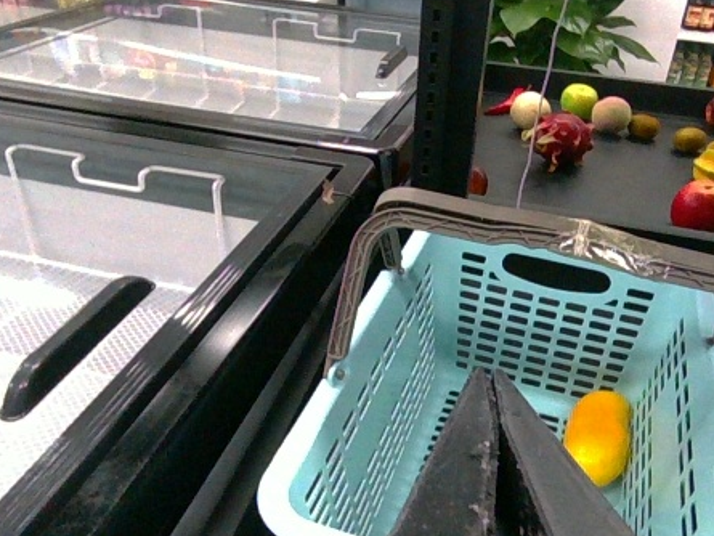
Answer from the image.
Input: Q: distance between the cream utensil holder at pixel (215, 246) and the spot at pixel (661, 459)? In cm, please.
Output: Not in view
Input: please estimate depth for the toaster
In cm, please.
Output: No toaster in this image
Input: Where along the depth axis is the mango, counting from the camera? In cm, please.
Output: 59.2
